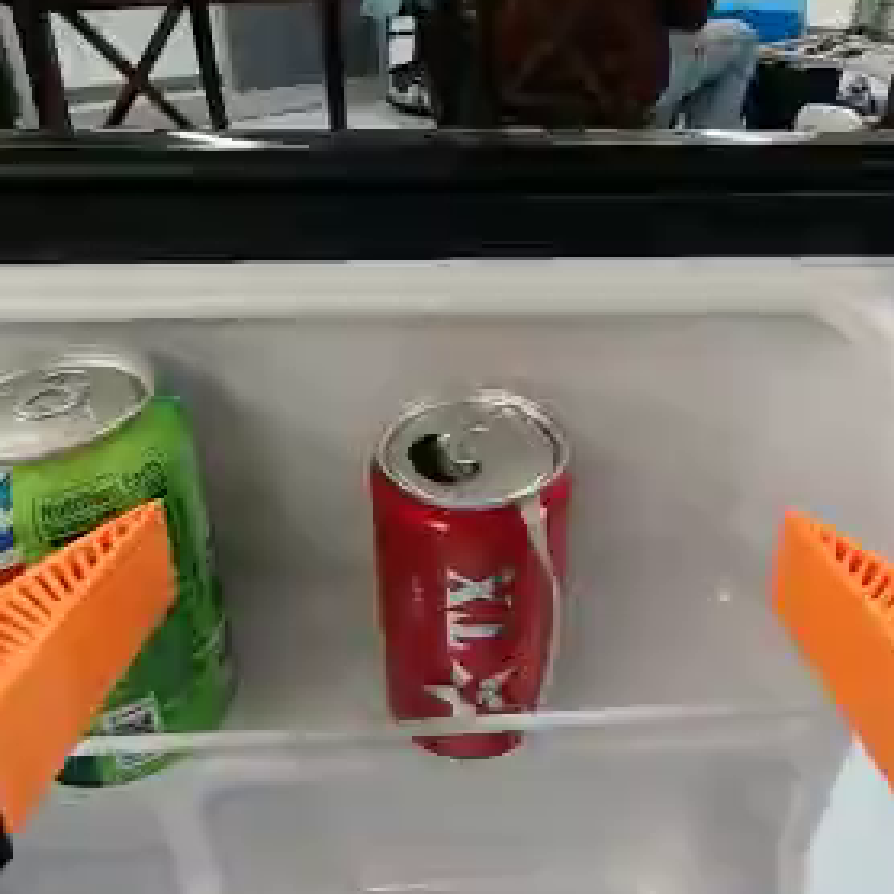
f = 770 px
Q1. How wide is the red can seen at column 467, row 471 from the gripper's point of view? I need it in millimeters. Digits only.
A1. 51

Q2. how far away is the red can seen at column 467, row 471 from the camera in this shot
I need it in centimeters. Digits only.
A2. 20.6

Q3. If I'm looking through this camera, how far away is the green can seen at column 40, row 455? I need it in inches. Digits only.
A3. 6.8

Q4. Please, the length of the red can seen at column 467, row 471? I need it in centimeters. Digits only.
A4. 8.9

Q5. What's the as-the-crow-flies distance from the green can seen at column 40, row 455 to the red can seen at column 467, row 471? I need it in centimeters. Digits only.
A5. 10.2

